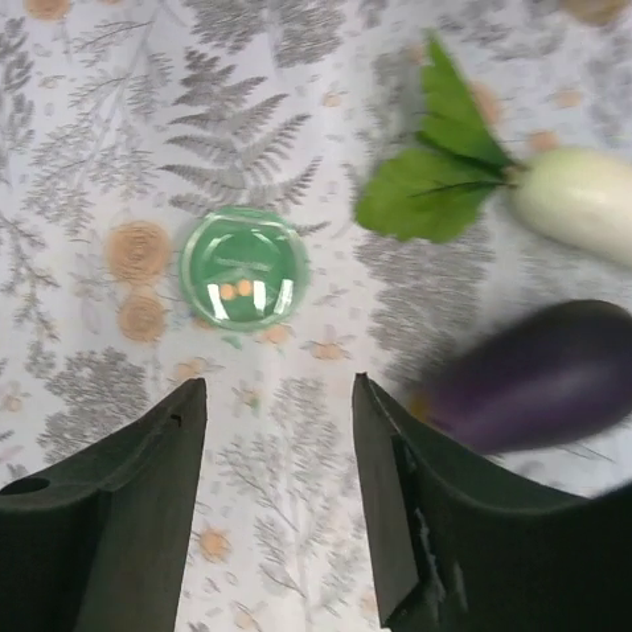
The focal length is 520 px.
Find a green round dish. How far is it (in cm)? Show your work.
Position in the image: (245, 258)
Opposite edges: (180, 261), (307, 277)
Span in the image = √((307 - 180)² + (277 - 261)²) = 128 px
Real span ≈ 7.8 cm
Depth = focal length × real span / span in the image = 520 × 7.8 / 128 = 31.7 cm
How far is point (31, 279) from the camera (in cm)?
31.3
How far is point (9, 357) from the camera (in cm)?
30.9
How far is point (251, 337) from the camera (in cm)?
32.1
